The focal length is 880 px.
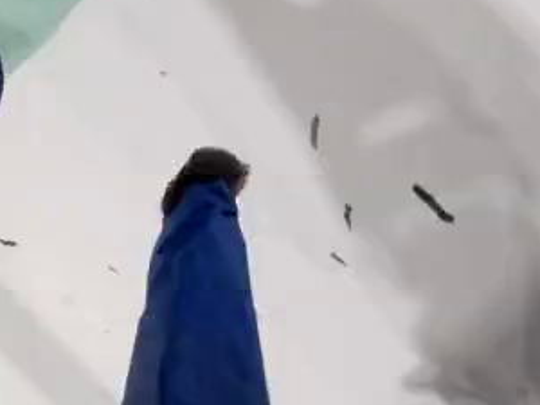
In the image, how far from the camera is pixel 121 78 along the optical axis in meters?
0.240

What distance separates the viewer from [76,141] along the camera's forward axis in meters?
0.257

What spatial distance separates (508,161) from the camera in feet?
0.727

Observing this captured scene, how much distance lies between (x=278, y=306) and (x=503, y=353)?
0.065 meters

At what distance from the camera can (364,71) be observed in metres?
0.219

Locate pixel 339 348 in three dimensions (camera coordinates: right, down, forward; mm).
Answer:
(21, 45, 275)

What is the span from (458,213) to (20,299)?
0.518 feet

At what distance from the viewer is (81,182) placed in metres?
0.265

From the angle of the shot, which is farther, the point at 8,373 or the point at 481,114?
the point at 8,373

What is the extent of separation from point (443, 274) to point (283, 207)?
4.7 centimetres

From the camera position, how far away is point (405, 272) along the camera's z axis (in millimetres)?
251

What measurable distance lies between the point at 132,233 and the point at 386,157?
0.085 metres

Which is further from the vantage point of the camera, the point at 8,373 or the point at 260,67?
the point at 8,373

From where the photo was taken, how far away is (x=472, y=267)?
242mm

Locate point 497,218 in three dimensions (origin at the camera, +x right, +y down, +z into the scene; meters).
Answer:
(0.057, 0.004, 0.232)

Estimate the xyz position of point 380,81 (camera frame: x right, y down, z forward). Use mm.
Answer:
(26, -29, 219)

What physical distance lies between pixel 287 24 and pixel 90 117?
6.7cm

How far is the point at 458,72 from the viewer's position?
0.697 ft

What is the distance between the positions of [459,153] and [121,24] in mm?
92

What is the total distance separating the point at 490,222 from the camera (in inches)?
9.16
